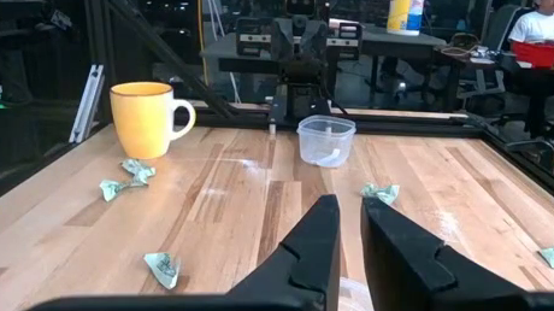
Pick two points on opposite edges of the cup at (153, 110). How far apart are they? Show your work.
True size ≈ 11.5 cm
Endpoints: (150, 82), (159, 155)
Size in the image = √((159 − 150)² + (155 − 82)²) = 74 px
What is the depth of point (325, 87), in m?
0.75
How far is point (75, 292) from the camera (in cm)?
33.1
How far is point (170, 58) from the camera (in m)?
0.73
